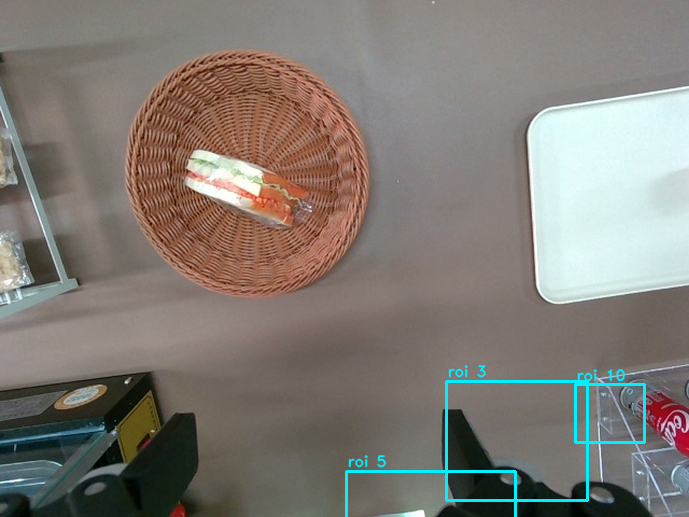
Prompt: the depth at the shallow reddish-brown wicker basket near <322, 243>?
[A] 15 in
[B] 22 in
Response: B

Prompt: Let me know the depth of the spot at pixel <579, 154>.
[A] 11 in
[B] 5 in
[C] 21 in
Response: C

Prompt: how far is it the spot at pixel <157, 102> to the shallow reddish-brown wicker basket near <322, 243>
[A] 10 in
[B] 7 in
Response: A

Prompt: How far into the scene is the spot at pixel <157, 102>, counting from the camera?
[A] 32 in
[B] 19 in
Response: B

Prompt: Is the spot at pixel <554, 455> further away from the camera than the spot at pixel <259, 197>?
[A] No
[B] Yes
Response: B

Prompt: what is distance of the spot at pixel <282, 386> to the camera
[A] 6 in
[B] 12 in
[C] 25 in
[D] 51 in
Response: C

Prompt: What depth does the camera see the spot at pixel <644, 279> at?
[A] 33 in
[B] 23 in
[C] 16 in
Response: B

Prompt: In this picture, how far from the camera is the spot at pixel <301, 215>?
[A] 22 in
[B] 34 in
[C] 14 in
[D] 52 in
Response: A

